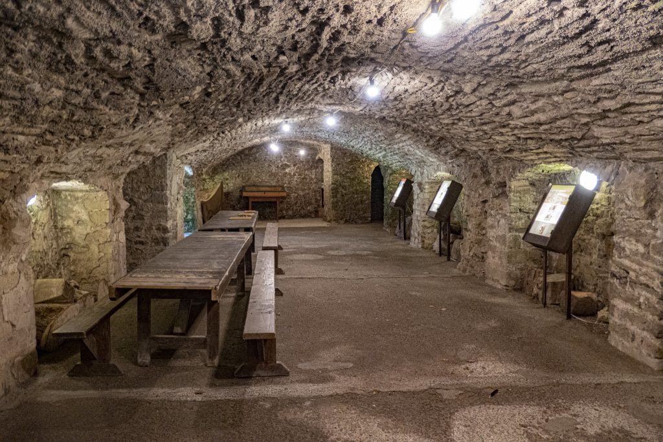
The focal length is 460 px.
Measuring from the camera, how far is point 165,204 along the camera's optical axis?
22.1 feet

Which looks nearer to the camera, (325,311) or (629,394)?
(629,394)

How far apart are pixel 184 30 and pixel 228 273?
1.96 meters

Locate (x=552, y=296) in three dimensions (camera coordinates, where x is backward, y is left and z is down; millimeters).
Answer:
(-5574, -2686, 913)

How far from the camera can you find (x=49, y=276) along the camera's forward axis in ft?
18.1

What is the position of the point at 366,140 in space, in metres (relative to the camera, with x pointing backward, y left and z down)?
(-9.77, -0.74, -1.71)

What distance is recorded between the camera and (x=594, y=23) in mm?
2424

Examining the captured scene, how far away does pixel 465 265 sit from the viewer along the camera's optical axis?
7.47 meters

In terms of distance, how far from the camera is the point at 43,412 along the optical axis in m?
3.04

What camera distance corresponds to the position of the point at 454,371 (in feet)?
12.2

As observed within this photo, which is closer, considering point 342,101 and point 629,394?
point 629,394

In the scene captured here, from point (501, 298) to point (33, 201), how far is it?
575cm

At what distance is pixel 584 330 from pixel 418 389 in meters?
2.33

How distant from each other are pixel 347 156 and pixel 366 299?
930cm

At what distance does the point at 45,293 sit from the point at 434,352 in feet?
12.6

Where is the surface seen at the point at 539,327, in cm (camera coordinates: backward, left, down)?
(-475, -215, 111)

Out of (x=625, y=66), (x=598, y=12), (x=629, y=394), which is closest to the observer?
(x=598, y=12)

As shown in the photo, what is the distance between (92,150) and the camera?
4.00 metres

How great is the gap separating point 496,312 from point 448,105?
2.42 metres

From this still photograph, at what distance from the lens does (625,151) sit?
3.88 m

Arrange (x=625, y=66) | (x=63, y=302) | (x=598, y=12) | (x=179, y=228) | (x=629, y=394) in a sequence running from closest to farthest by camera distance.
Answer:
(x=598, y=12)
(x=625, y=66)
(x=629, y=394)
(x=63, y=302)
(x=179, y=228)

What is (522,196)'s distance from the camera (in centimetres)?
620
